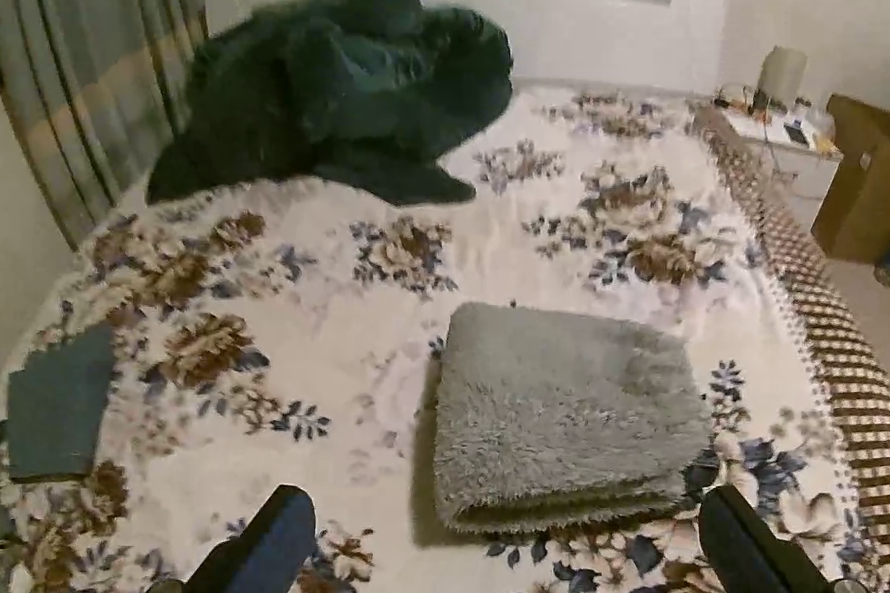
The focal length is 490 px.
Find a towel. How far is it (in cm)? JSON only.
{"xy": [564, 412], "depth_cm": 57.8}
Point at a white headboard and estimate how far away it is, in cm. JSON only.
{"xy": [564, 17], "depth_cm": 153.9}
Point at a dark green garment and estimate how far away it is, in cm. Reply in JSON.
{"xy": [340, 96], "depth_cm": 111.9}
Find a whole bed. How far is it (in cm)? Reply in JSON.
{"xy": [358, 317], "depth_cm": 89.2}
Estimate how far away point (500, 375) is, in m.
0.61
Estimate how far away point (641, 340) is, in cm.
65.2
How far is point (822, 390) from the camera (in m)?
0.74
